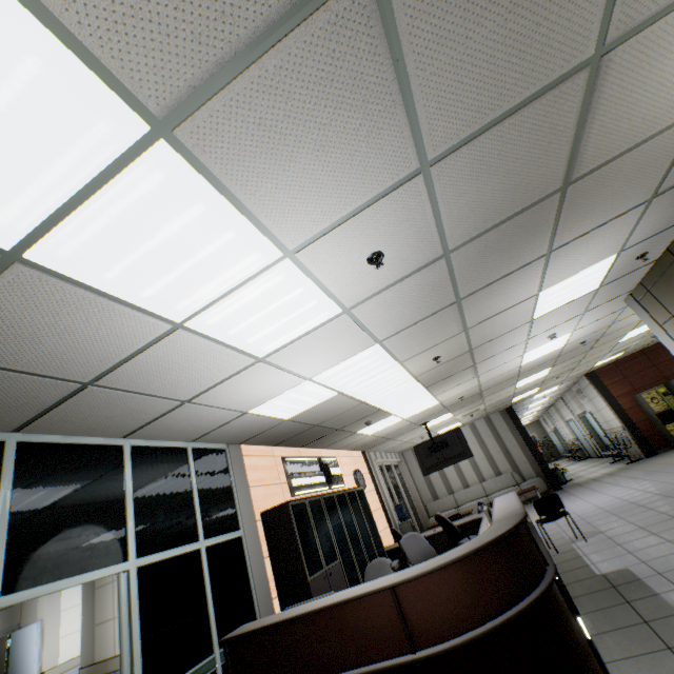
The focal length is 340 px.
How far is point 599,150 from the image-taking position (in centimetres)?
243

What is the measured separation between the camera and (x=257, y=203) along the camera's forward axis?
1853 mm

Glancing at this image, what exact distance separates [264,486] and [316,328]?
3703mm

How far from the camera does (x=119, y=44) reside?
115 centimetres

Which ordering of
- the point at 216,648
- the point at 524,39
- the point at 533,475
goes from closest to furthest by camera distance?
1. the point at 524,39
2. the point at 216,648
3. the point at 533,475

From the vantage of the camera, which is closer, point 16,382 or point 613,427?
point 16,382

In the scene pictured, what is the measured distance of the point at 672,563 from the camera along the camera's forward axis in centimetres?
394

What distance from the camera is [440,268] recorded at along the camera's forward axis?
120 inches

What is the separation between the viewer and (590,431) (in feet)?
54.4

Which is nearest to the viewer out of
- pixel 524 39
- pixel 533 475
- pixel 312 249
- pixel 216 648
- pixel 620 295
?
pixel 524 39

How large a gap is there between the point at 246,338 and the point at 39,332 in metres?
1.37

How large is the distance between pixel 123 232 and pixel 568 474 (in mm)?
19453

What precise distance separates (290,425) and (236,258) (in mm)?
4036

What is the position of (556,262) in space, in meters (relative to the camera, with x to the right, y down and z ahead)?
(2.46, -0.83, 3.77)

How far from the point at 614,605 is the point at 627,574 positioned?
0.81 metres

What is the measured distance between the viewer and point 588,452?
18.8 m

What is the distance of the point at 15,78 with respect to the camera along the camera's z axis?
1134mm

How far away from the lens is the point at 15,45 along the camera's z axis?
1.07 metres

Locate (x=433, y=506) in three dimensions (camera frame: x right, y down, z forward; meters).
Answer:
(3.91, 6.85, 13.66)

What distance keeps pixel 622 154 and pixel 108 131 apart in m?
3.38

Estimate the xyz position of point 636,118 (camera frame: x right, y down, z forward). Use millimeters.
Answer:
(2028, -1479, 2281)

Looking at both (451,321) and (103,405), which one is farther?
(451,321)

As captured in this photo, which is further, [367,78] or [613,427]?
[613,427]
